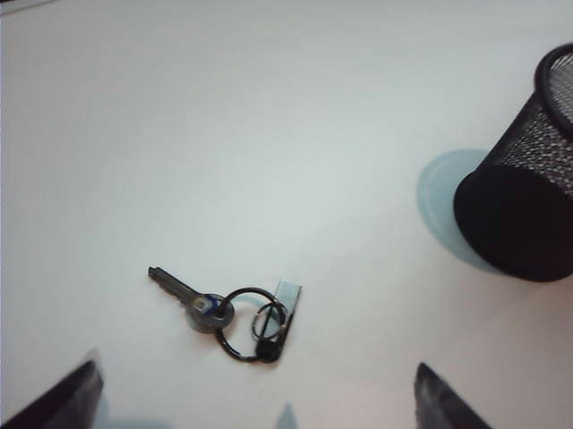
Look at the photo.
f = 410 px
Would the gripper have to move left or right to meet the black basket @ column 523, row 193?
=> Measured against the claw, the black basket @ column 523, row 193 lies right.
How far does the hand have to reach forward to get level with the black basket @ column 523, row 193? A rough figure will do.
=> Moving straight along its axis, the tool tip reaches the level of the black basket @ column 523, row 193 after 124 mm.
